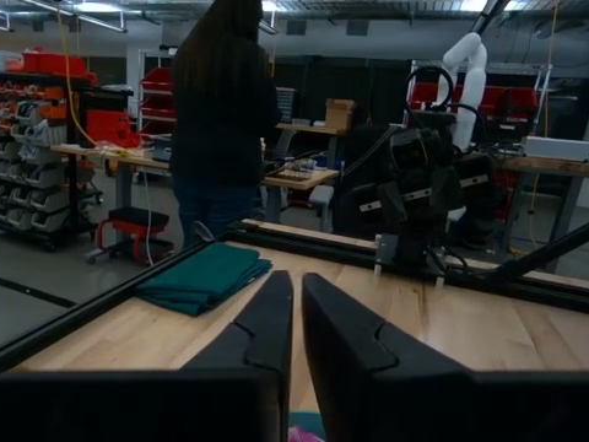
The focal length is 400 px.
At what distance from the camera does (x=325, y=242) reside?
0.894 metres

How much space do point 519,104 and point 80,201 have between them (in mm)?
3690

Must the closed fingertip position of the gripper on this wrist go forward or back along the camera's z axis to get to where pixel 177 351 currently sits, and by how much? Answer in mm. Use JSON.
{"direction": "forward", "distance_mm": 333}

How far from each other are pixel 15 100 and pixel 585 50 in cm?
611.9

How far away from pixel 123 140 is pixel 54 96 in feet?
1.903

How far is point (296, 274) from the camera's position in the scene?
28.72 inches

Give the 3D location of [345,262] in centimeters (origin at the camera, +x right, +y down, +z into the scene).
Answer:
(10.0, 8.3, 81.4)

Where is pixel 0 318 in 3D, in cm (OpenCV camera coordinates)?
(-163.3, 54.3, 204.8)

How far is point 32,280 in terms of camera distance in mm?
2519

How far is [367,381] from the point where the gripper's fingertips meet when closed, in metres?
0.050

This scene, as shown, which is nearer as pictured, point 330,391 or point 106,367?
point 330,391

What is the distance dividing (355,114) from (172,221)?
2.006m

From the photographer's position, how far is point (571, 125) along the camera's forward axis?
5.226m

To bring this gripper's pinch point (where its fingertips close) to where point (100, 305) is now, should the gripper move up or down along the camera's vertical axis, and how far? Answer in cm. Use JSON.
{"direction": "down", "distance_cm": 9.2}

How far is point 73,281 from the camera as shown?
2.580 m

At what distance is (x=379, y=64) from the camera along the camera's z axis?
499.1 centimetres

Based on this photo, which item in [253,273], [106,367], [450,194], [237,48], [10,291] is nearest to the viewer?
[106,367]

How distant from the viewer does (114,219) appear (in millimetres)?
3100

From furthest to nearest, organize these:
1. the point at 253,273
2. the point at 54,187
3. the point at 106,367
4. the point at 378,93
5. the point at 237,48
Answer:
the point at 378,93
the point at 54,187
the point at 237,48
the point at 253,273
the point at 106,367

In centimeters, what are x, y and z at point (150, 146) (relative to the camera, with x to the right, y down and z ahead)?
(-111.8, -57.5, 298.8)

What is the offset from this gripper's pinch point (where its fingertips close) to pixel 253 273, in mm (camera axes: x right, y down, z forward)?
(-72, 69, 570)

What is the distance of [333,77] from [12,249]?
13.221 ft

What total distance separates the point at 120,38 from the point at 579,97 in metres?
5.921

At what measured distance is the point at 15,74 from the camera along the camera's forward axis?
2.715 m

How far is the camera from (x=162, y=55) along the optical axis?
4569mm

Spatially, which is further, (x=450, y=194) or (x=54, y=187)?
(x=54, y=187)

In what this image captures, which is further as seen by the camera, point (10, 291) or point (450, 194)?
point (10, 291)
